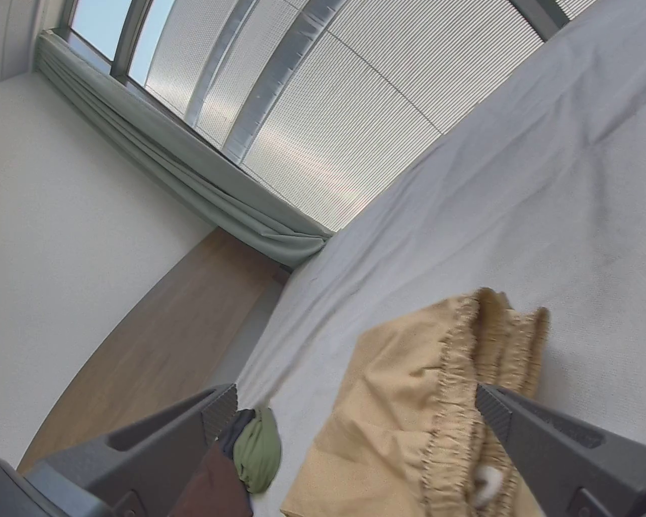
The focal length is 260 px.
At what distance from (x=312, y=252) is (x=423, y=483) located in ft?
3.704

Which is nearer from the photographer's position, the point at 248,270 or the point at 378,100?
the point at 378,100

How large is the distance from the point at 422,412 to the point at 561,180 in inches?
11.34

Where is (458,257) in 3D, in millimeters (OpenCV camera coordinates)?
(176, -1, 313)

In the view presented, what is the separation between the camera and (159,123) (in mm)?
1083

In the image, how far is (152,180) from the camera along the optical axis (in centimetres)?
128.8

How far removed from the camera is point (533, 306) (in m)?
0.175

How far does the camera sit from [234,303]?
3.787ft

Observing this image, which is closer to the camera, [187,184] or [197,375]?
[197,375]

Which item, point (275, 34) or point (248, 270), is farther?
point (248, 270)

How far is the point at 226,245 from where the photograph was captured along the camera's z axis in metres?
1.305

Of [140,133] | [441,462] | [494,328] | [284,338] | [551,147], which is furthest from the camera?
[140,133]

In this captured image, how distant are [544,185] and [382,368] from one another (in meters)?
0.281

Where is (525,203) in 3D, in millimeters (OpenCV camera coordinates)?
(241, -67, 253)

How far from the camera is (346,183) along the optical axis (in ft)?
3.733

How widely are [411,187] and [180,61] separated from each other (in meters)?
1.281

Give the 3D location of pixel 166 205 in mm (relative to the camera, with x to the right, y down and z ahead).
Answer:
(-827, -272, 1262)

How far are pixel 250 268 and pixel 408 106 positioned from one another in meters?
1.029

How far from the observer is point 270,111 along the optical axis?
104.5cm

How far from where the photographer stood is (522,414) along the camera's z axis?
0.055 metres

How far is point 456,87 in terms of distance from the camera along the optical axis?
806mm

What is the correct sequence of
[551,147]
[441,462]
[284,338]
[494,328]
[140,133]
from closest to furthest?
[441,462]
[494,328]
[551,147]
[284,338]
[140,133]

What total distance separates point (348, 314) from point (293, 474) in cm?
28.8
